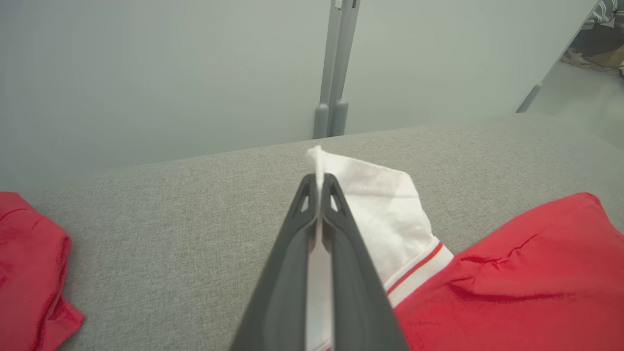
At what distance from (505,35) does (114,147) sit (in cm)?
105.3

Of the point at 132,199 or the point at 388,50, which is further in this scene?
the point at 388,50

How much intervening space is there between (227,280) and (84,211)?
155 millimetres

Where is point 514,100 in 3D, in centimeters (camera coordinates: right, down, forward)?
(81.8, -27.3, 93.6)

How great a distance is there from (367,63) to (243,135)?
1.155 feet

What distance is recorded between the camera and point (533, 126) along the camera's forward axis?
41.2 cm

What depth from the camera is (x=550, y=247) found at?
0.683ft

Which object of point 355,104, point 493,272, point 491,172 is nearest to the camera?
point 493,272

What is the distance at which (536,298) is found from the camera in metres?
0.177

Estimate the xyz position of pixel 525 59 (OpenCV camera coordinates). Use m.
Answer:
(0.723, -0.368, 0.774)

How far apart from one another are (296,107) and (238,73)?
16.1 cm

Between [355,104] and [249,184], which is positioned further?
[355,104]

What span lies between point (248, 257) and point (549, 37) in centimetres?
111.8

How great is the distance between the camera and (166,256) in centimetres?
18.6

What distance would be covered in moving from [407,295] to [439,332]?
2.9 centimetres

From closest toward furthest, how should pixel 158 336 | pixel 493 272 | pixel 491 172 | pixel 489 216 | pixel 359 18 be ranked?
pixel 158 336
pixel 493 272
pixel 489 216
pixel 491 172
pixel 359 18

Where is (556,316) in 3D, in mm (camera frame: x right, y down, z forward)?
(185, 113, 167)

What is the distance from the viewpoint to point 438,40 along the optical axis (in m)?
0.594

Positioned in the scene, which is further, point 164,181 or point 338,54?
point 338,54

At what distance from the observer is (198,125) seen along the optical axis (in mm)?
541

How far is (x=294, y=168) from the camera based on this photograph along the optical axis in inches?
10.62

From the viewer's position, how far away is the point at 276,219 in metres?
0.219

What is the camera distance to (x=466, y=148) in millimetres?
333
